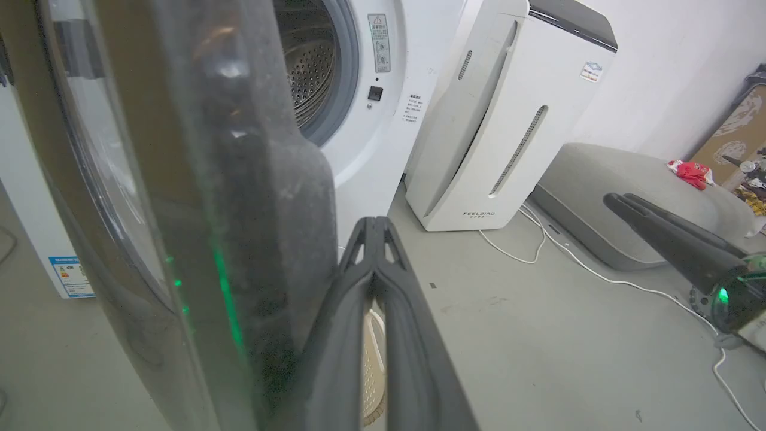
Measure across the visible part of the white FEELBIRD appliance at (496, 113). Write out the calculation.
Physical span ≈ 40.5 cm
Edge pixels: (446, 88), (561, 145)
Span in pixels = √((561 - 446)² + (145 - 88)²) = 128 px
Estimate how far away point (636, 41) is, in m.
0.993
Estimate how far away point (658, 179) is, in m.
1.077
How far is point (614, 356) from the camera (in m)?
0.820
